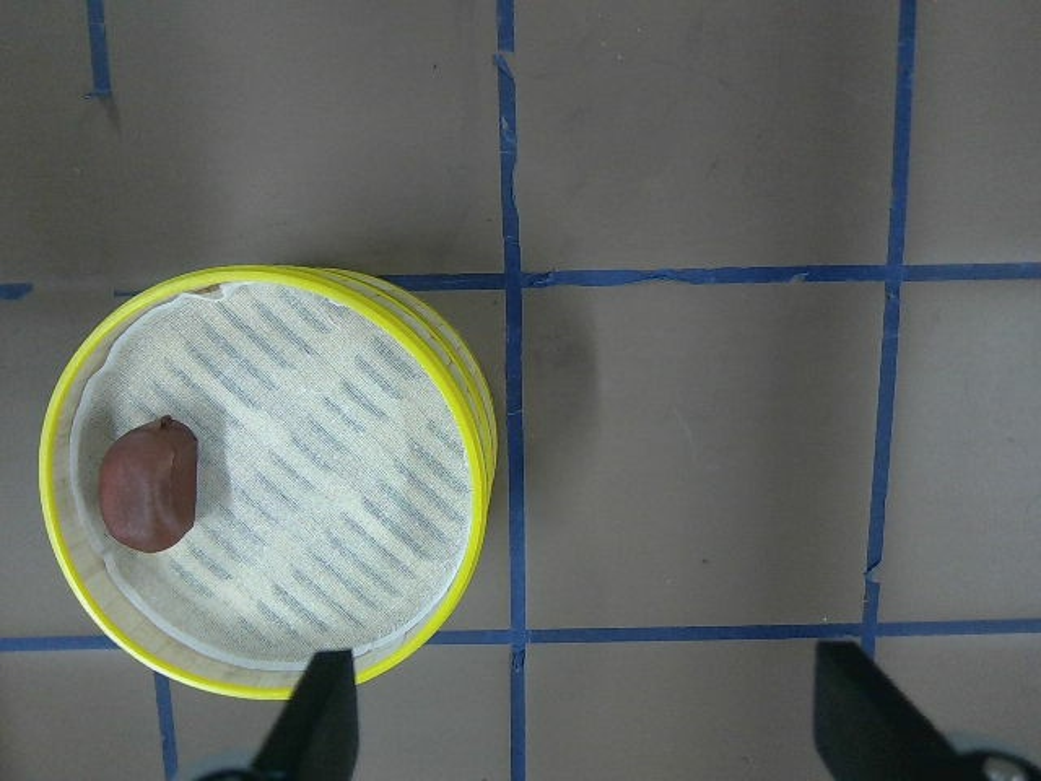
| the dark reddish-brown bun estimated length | 6.5 centimetres |
